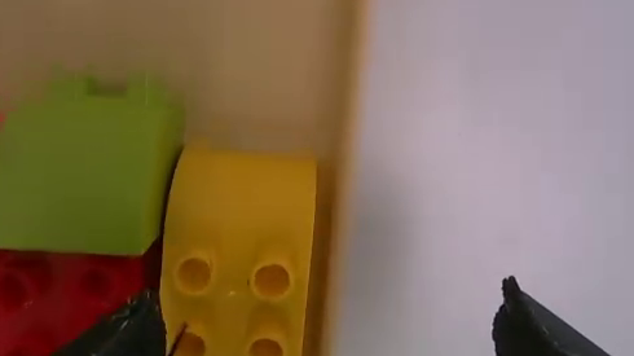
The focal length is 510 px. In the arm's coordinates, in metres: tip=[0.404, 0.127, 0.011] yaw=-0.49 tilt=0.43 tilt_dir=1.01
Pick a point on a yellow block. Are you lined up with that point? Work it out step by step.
Yellow block: at (243, 273)
Where the gripper would land: (322, 268)
Gap right in the picture ~ -0.018 m
Gap up in the picture ~ 0.006 m
Picture right, in the arm's axes = (cos(yaw), sin(yaw)) = (cos(-0.49), sin(-0.49)) = (0.882, -0.471)
Picture up, in the arm's axes = (-sin(yaw), cos(yaw)) = (0.471, 0.882)
Move = gap right * picture right + gap up * picture up = -0.018 * (0.882, -0.471) + 0.006 * (0.471, 0.882) = (-0.013, 0.014) m
Goal = tip + move = (0.404, 0.127) + (-0.013, 0.014) = (0.391, 0.141) m
Distance to move = sqrt((-0.013)**2 + 0.014**2) = 0.019 m
Lined up (within 0.02 m)? 0.019 < 0.02, so yes
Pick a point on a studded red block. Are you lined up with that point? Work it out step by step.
Studded red block: at (60, 307)
Where the gripper would land: (322, 268)
Gap right in the picture ~ -0.056 m
Gap up in the picture ~ -0.001 m
Picture right, in the arm's axes = (cos(yaw), sin(yaw)) = (cos(-0.49), sin(-0.49)) = (0.882, -0.471)
Picture up, in the arm's axes = (-sin(yaw), cos(yaw)) = (0.471, 0.882)
Move = gap right * picture right + gap up * picture up = -0.056 * (0.882, -0.471) + (-0.001) * (0.471, 0.882) = (-0.050, 0.025) m
Goal = tip + move = (0.404, 0.127) + (-0.050, 0.025) = (0.354, 0.152) m
Distance to move = sqrt((-0.050)**2 + 0.025**2) = 0.056 m
Lined up (within 0.02 m)? 0.056 >= 0.02, so no
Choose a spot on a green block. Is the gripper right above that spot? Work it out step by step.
Green block: at (74, 165)
Where the gripper would land: (322, 268)
Gap right in the picture ~ -0.049 m
Gap up in the picture ~ 0.030 m
Picture right, in the arm's axes = (cos(yaw), sin(yaw)) = (cos(-0.49), sin(-0.49)) = (0.882, -0.471)
Picture up, in the arm's axes = (-sin(yaw), cos(yaw)) = (0.471, 0.882)
Move = gap right * picture right + gap up * picture up = -0.049 * (0.882, -0.471) + 0.030 * (0.471, 0.882) = (-0.029, 0.050) m
Goal = tip + move = (0.404, 0.127) + (-0.029, 0.050) = (0.375, 0.177) m
Distance to move = sqrt((-0.029)**2 + 0.050**2) = 0.058 m
Lined up (within 0.02 m)? 0.058 >= 0.02, so no
